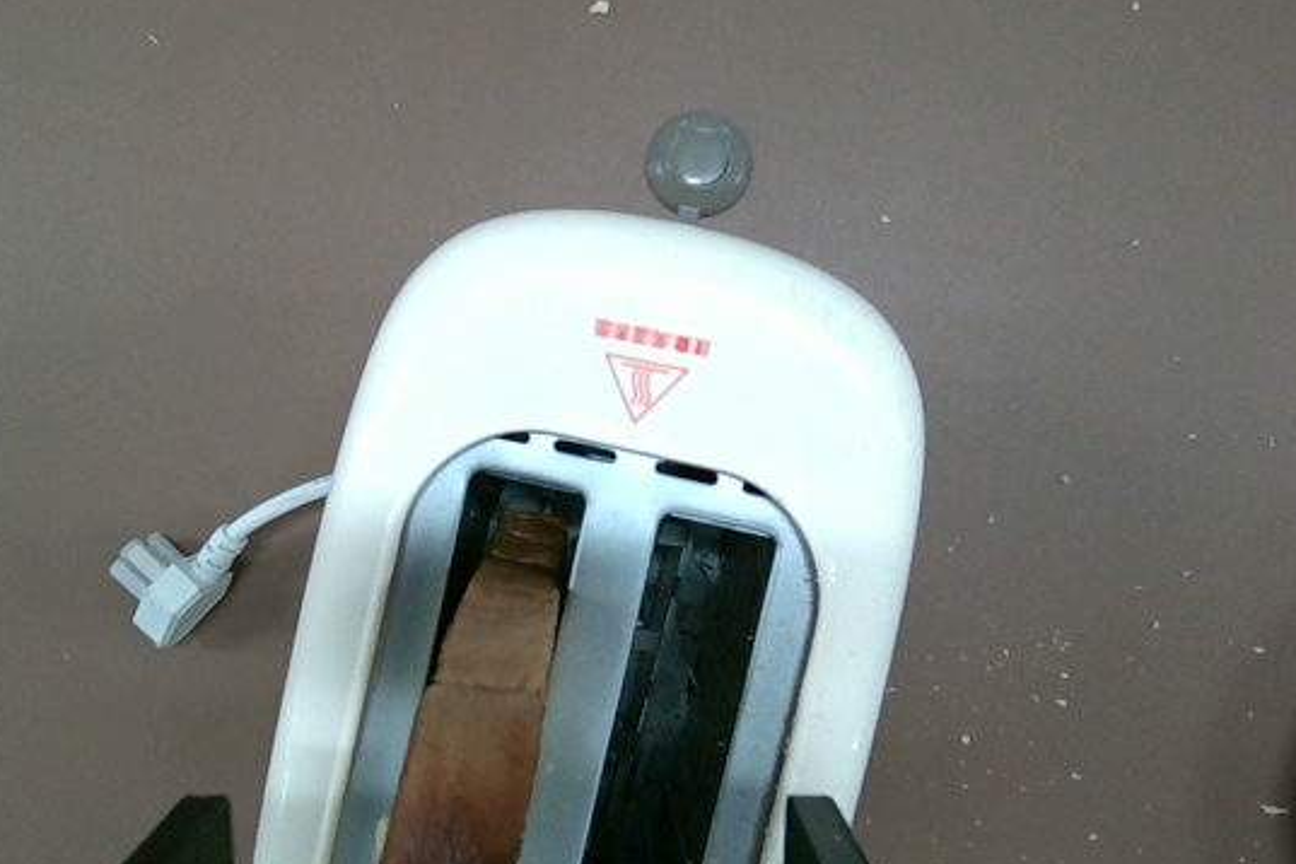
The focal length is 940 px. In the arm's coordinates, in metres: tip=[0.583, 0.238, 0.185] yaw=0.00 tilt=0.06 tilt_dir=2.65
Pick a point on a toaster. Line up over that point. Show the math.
Toaster: pixel (587, 669)
Going straight down, the gripper lands at: (511, 815)
Gap right in the image ~ 0.012 m
Gap up in the image ~ 0.015 m
Image right, in the arm's axes = (cos(yaw), sin(yaw)) = (cos(0.00), sin(0.00)) = (1.000, 0.000)
Image up, in the arm's axes = (-sin(yaw), cos(yaw)) = (0.000, 1.000)
Move = gap right * image right + gap up * image up = 0.012 * (1.000, 0.000) + 0.015 * (0.000, 1.000) = (0.012, 0.015) m
Target = tip + move = (0.583, 0.238) + (0.012, 0.015) = (0.595, 0.253) m
Distance to move = sqrt(0.012**2 + 0.015**2) = 0.019 m
Already lined up (within 0.02 m)? 0.019 < 0.02, so yes
